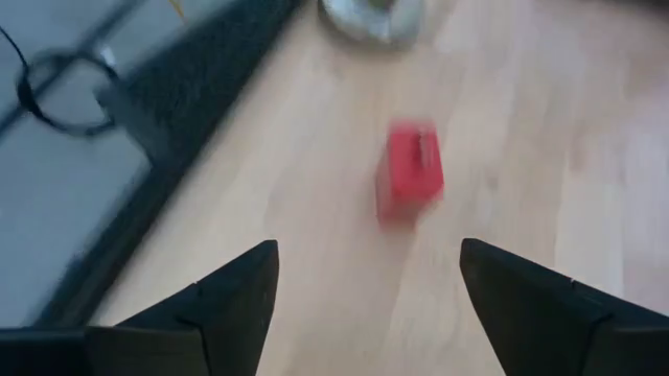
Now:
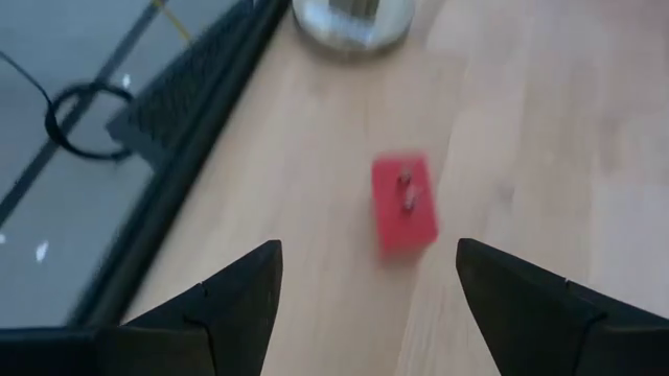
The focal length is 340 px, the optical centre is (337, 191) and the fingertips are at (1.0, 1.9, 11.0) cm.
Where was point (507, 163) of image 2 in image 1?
[495, 154]
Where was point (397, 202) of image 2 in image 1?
[412, 161]
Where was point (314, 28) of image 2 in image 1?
[336, 14]
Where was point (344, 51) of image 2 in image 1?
[361, 40]
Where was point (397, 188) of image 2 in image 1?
[412, 150]
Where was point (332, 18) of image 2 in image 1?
[354, 6]
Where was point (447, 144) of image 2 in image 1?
[447, 131]
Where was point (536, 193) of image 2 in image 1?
[517, 182]
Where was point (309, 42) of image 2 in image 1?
[329, 29]
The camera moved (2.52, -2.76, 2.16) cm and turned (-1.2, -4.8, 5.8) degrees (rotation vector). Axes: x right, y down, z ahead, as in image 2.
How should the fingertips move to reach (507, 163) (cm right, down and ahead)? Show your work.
Match in image 1: (495, 154)
Lens distortion: small
Without the rotation = (495, 154) rotated by (1.2, 4.8, -5.8) degrees = (526, 127)
Shift in y = 127 - 163 = -36 px
Pixels from centre = 127 - 191 = -64 px
Depth = (focal length × move down - pixels from centre × move ahead) / shift = (340 × (-2.76) - (-64) × 2.16) / (-36) = (-938.4 - (-138.24)) / (-36) = -800.16 / (-36) = 22.2 cm
Right of the camera = (x - centre x) × depth / focal length = (507 - 337) × 22.2 / 340 = 11.1 cm
Down from the camera = (y - centre y) × depth / focal length = (163 - 191) × 22.2 / 340 = -1.8 cm
From the fingertips = (right, down, depth) - fingertips = (11.1, -1.8, 22.2) - (1.0, 1.9, 11.0) = (10.1, -3.7, 11.2) cm
Between the fingers? no
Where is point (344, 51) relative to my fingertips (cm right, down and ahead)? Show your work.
Match in image 1: (361, 40)
Lens distortion: small
Without the rotation = (361, 40) rotated by (1.2, 4.8, -5.8) degrees = (374, 27)
Shift in x = 374 - 344 = 30 px
Pixels from centre = 374 - 337 = 37 px
Depth = (focal length × move right - pixels from centre × move ahead) / shift = (340 × 2.52 - 37 × 2.16) / 30 = (856.8 - 79.92) / 30 = 776.88 / 30 = 25.9 cm
Right of the camera = (x - centre x) × depth / focal length = (344 - 337) × 25.9 / 340 = 0.5 cm
Down from the camera = (y - centre y) × depth / focal length = (51 - 191) × 25.9 / 340 = -10.7 cm
From the fingertips = (right, down, depth) - fingertips = (0.5, -10.7, 25.9) - (1.0, 1.9, 11.0) = (-0.5, -12.6, 14.9) cm
Between the fingers? no
